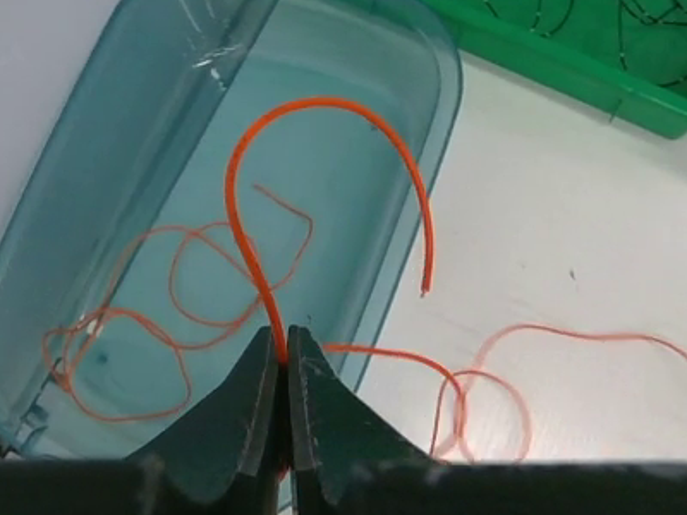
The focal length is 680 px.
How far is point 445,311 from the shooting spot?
48.1 centimetres

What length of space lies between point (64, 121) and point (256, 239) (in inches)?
6.28

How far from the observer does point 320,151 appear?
518 millimetres

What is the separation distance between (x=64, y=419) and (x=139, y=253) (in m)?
0.134

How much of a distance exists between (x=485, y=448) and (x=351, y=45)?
31.8 centimetres

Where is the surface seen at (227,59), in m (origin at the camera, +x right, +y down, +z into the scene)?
(-0.097, -0.160, 0.541)

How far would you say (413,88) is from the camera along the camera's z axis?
1.697 feet

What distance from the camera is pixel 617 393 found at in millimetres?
457

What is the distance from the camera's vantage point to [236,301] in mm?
492

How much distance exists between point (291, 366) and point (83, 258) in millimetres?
421

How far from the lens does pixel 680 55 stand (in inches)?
20.14

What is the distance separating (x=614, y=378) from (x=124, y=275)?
35.6 centimetres

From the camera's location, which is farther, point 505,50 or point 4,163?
point 505,50

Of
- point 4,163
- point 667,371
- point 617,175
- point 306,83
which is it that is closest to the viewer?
point 4,163

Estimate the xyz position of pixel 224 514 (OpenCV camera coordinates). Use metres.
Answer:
(-0.008, 0.017, 0.043)

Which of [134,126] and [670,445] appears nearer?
[670,445]

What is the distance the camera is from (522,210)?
496mm

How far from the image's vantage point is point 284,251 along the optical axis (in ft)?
1.637

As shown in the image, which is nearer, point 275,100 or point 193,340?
point 193,340

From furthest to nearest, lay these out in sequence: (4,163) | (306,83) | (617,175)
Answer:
1. (306,83)
2. (617,175)
3. (4,163)

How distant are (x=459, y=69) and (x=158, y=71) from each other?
0.226 metres

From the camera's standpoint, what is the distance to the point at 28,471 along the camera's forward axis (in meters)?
0.033

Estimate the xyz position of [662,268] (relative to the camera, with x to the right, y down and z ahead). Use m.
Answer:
(0.214, 0.008, 0.477)
